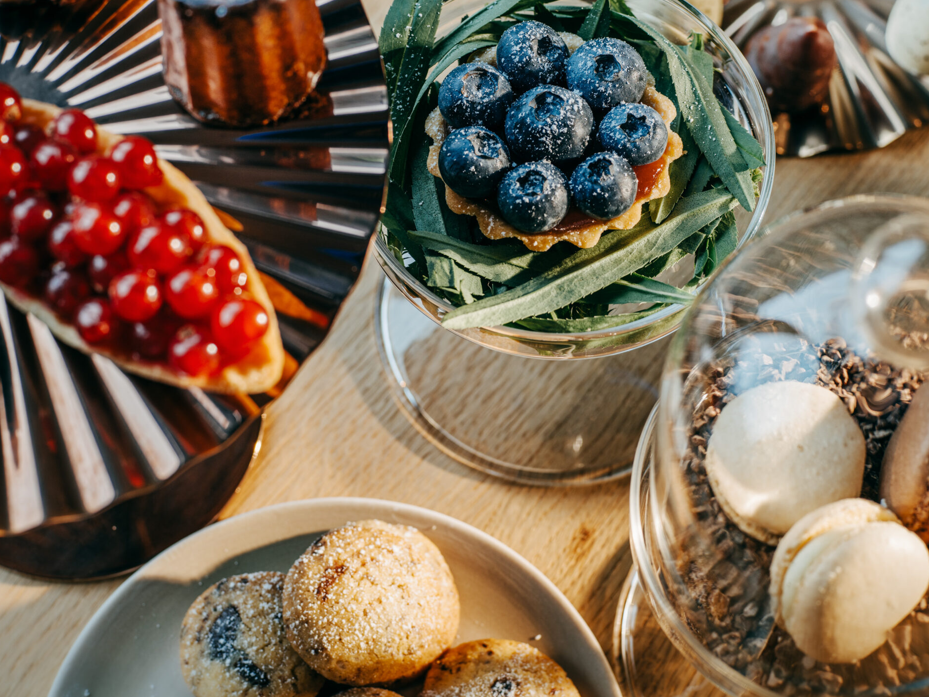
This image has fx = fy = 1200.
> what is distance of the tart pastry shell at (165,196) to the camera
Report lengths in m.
0.304 m
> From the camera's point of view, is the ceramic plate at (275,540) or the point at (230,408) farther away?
the ceramic plate at (275,540)
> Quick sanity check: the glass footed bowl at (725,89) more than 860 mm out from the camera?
no
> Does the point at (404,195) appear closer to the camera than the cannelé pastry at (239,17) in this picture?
no
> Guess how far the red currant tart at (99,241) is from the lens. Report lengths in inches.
11.4 in
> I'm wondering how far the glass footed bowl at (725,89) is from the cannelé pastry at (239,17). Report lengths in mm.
179 mm
